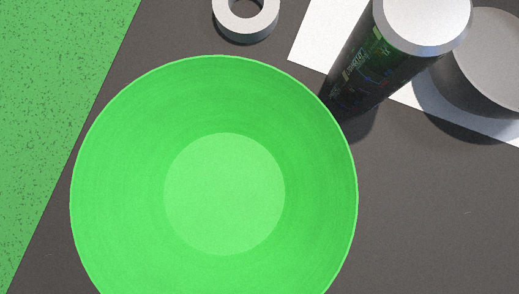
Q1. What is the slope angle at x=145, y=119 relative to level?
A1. 57°.

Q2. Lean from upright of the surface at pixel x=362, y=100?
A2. 0°.

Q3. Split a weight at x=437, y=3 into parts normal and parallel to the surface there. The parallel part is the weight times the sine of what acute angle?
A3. 0°.

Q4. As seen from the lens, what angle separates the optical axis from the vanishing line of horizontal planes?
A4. 82°.

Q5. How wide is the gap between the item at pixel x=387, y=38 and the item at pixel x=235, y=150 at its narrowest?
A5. 29 millimeters.

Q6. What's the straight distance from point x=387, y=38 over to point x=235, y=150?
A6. 157 millimeters.

